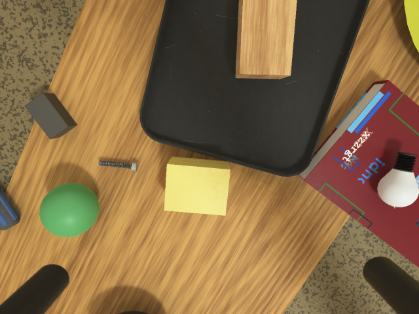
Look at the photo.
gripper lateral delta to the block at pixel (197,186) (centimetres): 1.5 left
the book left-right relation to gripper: right
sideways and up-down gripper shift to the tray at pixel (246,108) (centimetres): 3.7 right, then 6.0 up
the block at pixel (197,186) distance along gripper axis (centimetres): 17.7
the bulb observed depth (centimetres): 25.7
